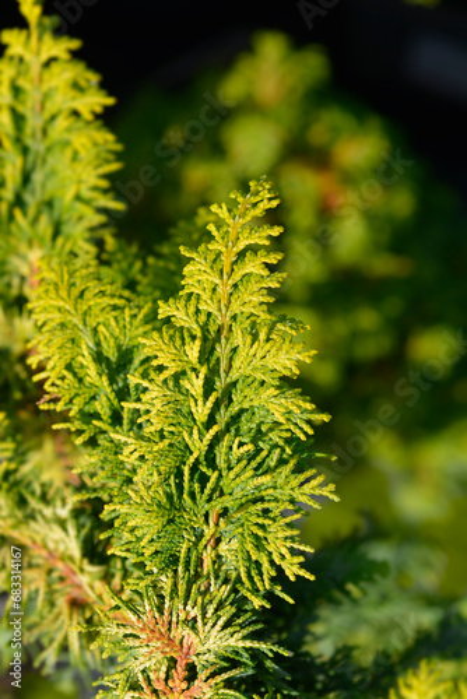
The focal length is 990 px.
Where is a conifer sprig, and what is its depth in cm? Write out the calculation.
Location: (190, 453)
Endpoints: (203, 696), (216, 206)
Span in pixels = √((216 - 203)² + (696 - 206)²) = 490 px
Real span ≈ 12.5 cm
Depth = focal length × real span / span in pixels = 990 × 12.5 / 490 = 25.3 cm
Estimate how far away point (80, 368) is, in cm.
26.8
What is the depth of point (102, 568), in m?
0.28
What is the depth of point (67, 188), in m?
0.32
